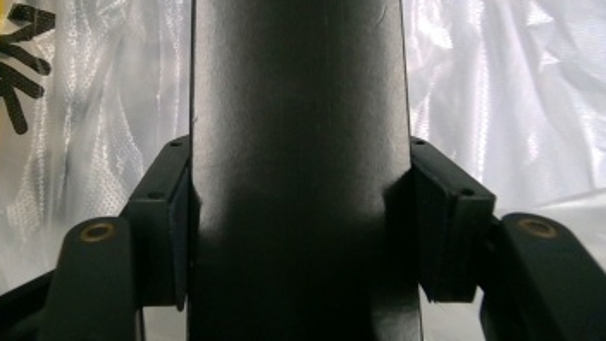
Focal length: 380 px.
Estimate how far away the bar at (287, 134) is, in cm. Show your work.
Actual span ~ 4.8 cm
Edge pixels: (193, 134), (408, 134)
Apparent span = 408 - 193 = 215 px
Distance from the camera = focal length * actual span / apparent span = 380 * 4.8 / 215 = 8.5 cm
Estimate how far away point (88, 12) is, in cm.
13.6
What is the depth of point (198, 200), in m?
0.08
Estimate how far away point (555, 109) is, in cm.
15.8
